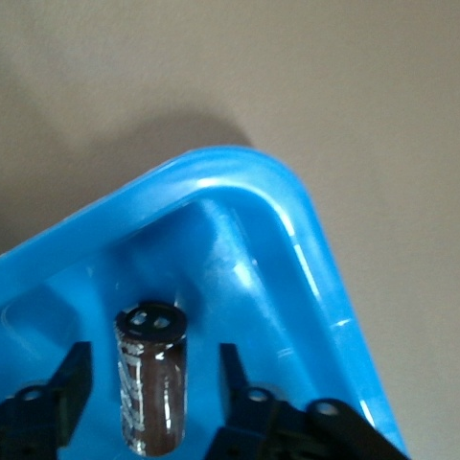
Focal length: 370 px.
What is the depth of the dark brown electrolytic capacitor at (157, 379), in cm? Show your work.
True size ≈ 2.7 cm
Edge pixels: (120, 379), (185, 379)
Size in pixels = 185 - 120 = 65 px
Distance = focal length * true size / size in pixels = 370 * 2.7 / 65 = 15.4 cm
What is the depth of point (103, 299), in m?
0.159
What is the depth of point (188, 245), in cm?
15.6
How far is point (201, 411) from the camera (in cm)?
19.0
